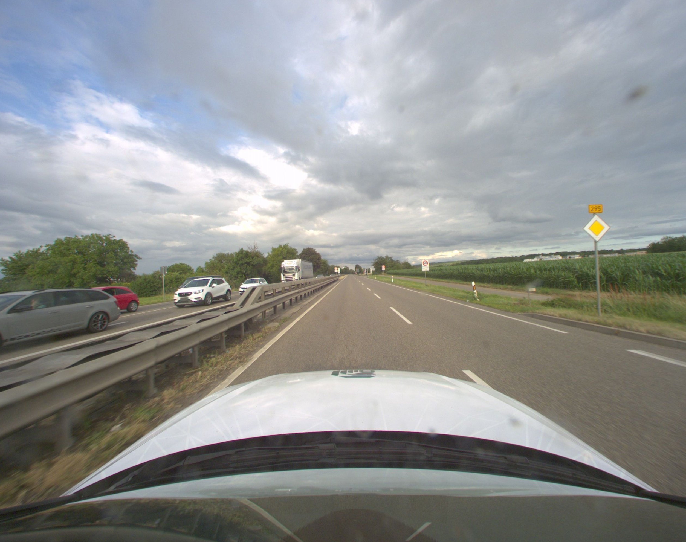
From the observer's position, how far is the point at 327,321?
27.7 feet

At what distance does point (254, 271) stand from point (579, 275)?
43.9 meters

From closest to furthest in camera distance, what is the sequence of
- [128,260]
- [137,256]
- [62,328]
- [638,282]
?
1. [62,328]
2. [638,282]
3. [128,260]
4. [137,256]

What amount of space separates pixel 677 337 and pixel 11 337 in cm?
1443

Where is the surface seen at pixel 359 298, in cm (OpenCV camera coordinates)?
(98, 161, 1563)

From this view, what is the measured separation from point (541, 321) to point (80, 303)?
44.9 ft

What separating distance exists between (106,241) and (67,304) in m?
64.9

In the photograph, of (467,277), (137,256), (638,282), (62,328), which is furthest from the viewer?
(137,256)

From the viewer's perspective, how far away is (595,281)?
1677 centimetres

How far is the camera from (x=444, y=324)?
753 centimetres

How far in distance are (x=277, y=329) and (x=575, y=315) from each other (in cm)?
837

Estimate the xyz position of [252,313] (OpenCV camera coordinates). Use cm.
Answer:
(-229, 106, 681)

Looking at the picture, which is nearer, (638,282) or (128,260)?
(638,282)

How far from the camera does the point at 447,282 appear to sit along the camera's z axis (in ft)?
122

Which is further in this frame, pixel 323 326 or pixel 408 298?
pixel 408 298

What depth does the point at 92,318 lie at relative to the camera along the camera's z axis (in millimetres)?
8484

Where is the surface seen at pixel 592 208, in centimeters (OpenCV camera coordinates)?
(718, -176, 743)

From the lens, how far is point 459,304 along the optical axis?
1220cm

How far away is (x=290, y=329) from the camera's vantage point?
7264 mm

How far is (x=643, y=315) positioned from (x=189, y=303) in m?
18.7

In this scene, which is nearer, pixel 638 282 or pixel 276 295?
pixel 276 295

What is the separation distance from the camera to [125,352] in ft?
9.46

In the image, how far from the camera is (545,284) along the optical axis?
792 inches
